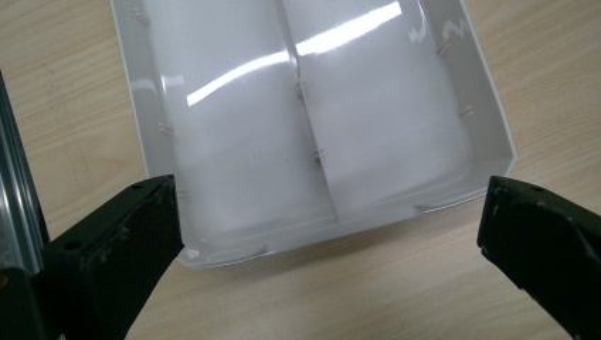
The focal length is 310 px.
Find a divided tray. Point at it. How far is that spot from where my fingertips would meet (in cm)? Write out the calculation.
Where the fingertips would meet: at (326, 190), depth ~ 11.4 cm
Divided tray: at (234, 128), depth ~ 17.9 cm
Forward = object depth - fingertip depth = 17.9 - 11.4 = 6.5 cm
Right of the fingertips ~ -4.8 cm
Down from the fingertips ~ -3.2 cm
Straight-line distance = sqrt(forward**2 + right**2 + down**2) = sqrt(6.5**2 + (-4.8)**2 + (-3.2)**2) = 8.7 cm
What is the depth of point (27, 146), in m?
0.191
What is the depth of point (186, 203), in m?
0.178
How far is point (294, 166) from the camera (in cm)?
17.4
